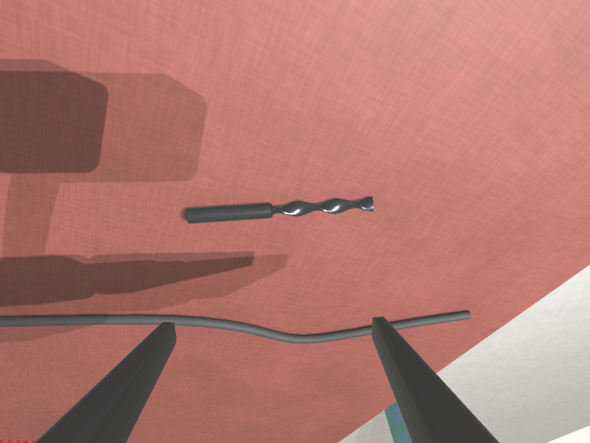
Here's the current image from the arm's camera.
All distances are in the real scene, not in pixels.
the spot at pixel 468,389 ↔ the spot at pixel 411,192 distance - 282.1 cm
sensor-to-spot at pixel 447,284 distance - 20.3 cm
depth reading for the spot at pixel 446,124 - 13.2 cm
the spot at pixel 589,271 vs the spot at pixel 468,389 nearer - The spot at pixel 589,271
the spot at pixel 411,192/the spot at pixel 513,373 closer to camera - The spot at pixel 411,192
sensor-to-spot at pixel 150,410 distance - 28.0 cm
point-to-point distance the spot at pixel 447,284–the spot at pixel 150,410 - 28.6 cm
